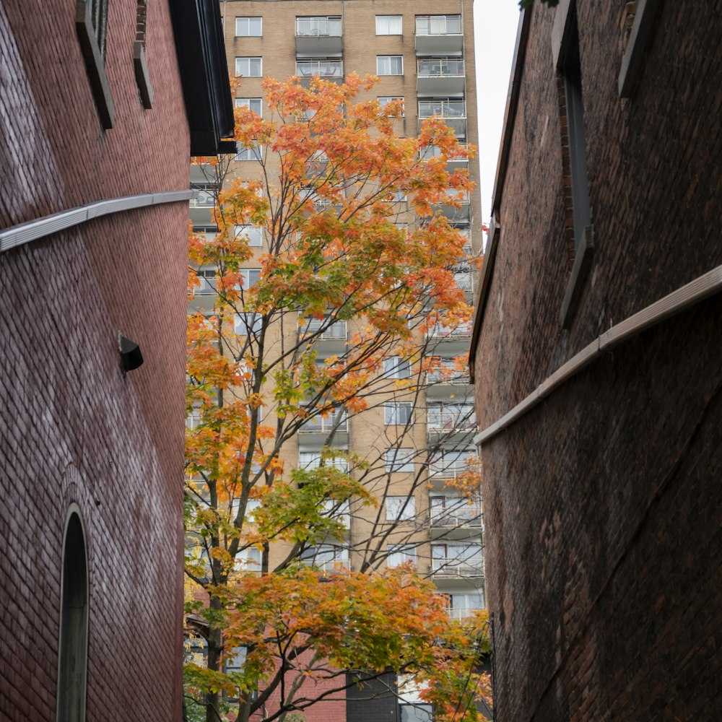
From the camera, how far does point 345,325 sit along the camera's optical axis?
5144cm

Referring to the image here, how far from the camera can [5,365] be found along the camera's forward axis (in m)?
6.09

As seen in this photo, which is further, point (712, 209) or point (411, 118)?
point (411, 118)

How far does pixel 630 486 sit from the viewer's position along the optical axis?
7.12m

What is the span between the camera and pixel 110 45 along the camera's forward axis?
9.14 m

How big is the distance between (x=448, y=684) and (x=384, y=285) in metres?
6.60

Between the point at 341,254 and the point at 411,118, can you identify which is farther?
the point at 411,118

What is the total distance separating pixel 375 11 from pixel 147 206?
48.6 meters

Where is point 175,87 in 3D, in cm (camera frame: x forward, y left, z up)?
(1355, 221, 325)

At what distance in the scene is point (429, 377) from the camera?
44875mm

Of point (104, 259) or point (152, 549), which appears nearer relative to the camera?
point (104, 259)

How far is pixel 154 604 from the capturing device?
11523 mm

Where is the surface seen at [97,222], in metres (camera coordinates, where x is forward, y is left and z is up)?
(8.48, 1.97, 1.04)

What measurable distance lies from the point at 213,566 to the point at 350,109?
9.77m

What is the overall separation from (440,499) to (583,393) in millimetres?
37235

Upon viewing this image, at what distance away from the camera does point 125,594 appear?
9.80 metres

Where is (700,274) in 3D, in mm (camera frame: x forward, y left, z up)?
(5609, -1674, 425)

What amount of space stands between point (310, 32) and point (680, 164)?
52.5 m

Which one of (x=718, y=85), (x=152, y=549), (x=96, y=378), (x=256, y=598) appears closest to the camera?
(x=718, y=85)

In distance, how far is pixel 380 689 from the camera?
123 feet

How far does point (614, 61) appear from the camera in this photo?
7.61 metres

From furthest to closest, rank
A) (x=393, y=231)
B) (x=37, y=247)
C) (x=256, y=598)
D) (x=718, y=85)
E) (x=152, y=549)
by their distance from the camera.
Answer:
(x=393, y=231), (x=256, y=598), (x=152, y=549), (x=37, y=247), (x=718, y=85)

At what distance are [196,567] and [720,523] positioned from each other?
1295cm
